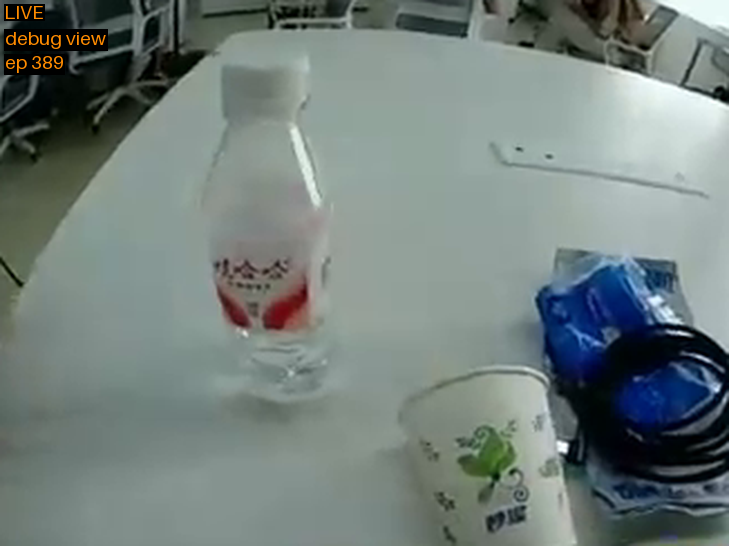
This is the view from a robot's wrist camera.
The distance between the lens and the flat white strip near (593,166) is 49.6 cm.
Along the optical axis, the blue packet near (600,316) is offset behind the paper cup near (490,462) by 10.8 cm.
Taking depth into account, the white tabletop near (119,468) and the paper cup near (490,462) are 20.1 cm apart.
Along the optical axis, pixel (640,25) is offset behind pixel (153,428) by 196.8 cm.
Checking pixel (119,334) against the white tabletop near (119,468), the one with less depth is the white tabletop near (119,468).
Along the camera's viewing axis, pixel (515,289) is 32.7 cm out.
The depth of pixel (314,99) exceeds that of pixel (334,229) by 21.6 cm.
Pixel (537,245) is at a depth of 37.0 cm.
